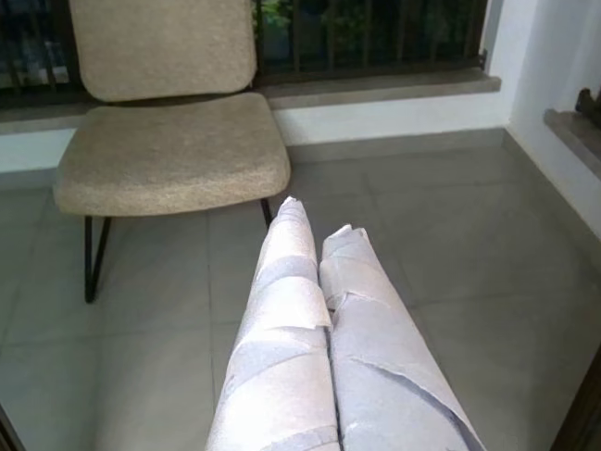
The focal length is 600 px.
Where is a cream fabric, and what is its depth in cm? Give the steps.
Position in the image: (158, 7)
Edge pixels: (75, 34), (250, 20)
Span in the image = sqrt((250 - 75)^2 + (34 - 20)^2) = 176 px
True span: about 51.2 cm
Depth = focal length * true span / span in the image = 600 * 51.2 / 176 = 174.5 cm
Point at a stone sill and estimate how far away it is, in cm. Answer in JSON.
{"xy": [406, 86], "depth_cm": 209.7}
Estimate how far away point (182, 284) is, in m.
1.823
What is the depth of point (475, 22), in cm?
207.2
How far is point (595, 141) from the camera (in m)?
1.745
